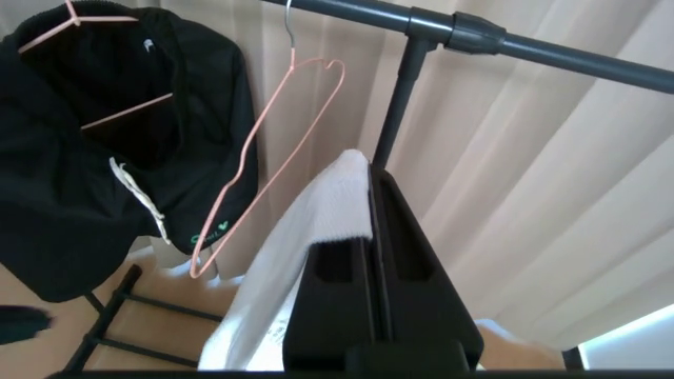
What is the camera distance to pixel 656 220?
80.1cm

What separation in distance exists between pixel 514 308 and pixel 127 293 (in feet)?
4.757

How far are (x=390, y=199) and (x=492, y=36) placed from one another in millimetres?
295

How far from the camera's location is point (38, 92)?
39.6 cm

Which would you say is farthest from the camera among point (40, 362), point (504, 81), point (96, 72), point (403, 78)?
point (40, 362)

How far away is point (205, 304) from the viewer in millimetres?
1328

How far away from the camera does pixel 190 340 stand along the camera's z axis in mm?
1229

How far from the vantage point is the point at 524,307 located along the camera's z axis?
1235 millimetres

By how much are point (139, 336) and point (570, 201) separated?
1.408 m

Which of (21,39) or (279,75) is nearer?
(21,39)

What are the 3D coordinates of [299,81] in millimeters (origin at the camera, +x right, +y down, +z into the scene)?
(-73, -232, 724)

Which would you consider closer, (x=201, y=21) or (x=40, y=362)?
(x=201, y=21)

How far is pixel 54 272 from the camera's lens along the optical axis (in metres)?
0.582

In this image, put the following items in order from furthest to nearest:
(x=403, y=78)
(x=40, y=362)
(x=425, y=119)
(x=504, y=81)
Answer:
(x=40, y=362) → (x=425, y=119) → (x=504, y=81) → (x=403, y=78)

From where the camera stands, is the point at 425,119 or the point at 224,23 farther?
the point at 425,119

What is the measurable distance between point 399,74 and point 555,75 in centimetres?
40.4

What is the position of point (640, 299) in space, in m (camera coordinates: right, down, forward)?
(0.942, 0.331, 1.042)

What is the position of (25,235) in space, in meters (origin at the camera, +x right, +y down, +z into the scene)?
(-0.458, 0.065, 0.506)

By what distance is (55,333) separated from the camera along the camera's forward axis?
46.22 inches

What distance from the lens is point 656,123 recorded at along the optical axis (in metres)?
0.629

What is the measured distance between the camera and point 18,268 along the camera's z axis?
1.800ft

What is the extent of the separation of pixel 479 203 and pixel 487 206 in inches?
0.82

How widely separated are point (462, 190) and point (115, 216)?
0.743 metres
